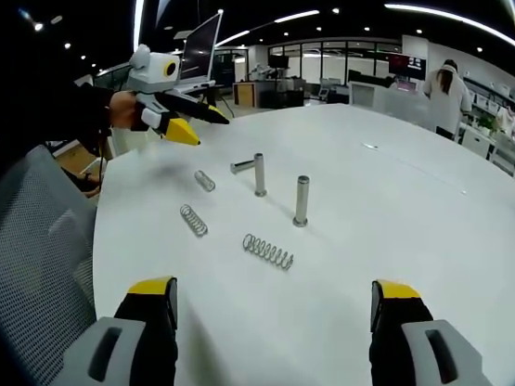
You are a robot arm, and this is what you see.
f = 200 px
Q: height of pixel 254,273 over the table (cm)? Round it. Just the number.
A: 0
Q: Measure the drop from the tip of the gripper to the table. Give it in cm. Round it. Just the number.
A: 3
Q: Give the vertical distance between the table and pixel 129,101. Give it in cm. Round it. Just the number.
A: 15
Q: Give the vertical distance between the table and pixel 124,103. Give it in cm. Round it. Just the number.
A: 15
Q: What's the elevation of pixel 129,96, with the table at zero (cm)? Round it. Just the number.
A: 16
